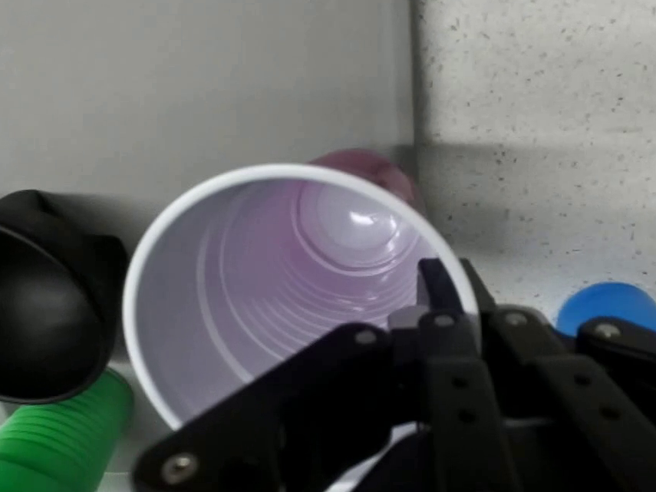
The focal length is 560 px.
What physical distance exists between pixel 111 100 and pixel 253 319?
159 mm

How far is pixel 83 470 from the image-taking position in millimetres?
331

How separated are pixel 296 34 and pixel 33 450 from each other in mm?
265

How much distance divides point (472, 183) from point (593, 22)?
0.306 feet

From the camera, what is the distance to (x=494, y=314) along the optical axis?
129 millimetres

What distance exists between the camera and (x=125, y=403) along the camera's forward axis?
39.1 centimetres

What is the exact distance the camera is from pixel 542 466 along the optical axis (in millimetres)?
86

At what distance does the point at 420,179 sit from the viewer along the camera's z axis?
0.299 metres

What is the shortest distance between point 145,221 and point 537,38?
9.09 inches

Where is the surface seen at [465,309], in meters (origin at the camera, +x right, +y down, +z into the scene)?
(0.033, 0.015, 0.132)

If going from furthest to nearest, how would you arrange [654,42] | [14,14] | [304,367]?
[14,14]
[654,42]
[304,367]

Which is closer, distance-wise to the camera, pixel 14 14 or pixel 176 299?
pixel 176 299

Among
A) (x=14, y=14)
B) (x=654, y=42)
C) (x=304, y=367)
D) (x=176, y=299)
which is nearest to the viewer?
(x=304, y=367)

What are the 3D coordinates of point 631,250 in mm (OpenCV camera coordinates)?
(168, 3, 305)

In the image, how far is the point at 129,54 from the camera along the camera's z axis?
28.0 cm

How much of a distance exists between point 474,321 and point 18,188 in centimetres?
29.4

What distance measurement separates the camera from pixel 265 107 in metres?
0.286

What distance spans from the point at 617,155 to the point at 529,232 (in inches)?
2.33

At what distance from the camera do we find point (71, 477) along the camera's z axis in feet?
1.053

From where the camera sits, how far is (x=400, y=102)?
0.271 meters

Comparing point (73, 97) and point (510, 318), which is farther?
point (73, 97)

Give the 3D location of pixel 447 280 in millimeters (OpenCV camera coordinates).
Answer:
(31, 9, 145)

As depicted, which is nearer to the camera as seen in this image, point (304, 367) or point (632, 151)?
point (304, 367)
